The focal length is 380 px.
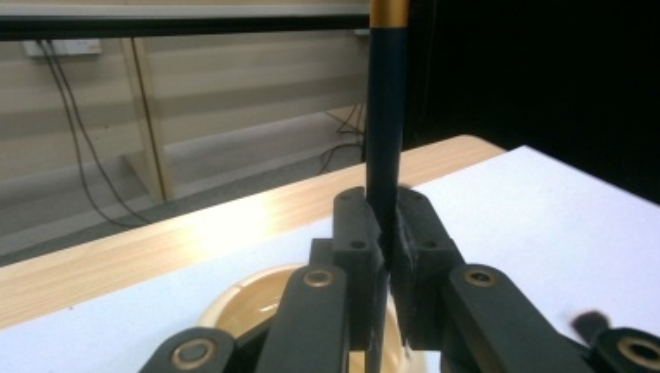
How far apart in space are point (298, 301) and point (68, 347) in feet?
0.840

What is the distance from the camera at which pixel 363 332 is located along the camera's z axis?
3.13 inches

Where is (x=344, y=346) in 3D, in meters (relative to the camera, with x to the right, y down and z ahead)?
(0.002, 0.024, 0.055)

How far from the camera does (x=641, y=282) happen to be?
1.100 feet

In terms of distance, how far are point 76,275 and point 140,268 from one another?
0.163 feet

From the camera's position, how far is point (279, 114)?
1664 mm

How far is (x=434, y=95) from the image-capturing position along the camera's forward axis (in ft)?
4.793

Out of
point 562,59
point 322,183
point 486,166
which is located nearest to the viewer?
point 322,183

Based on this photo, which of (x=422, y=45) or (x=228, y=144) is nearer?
(x=422, y=45)

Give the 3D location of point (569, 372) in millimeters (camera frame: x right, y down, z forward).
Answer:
(32, 25, 48)

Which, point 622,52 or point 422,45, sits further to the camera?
point 422,45

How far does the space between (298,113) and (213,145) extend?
0.402 meters

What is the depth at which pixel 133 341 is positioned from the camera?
9.87 inches

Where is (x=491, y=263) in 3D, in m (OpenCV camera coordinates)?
(0.151, 0.072, 0.343)

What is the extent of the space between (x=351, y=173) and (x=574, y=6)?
89.5 cm

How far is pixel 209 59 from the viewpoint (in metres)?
1.361

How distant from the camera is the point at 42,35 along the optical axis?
0.742 metres

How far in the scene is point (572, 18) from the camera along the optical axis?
97.8 centimetres

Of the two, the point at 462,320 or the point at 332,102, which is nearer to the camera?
the point at 462,320

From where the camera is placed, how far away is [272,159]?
1.895 meters

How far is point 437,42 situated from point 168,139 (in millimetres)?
1052

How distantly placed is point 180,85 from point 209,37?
197 mm

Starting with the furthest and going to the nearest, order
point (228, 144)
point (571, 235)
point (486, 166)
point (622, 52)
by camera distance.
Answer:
1. point (228, 144)
2. point (622, 52)
3. point (486, 166)
4. point (571, 235)
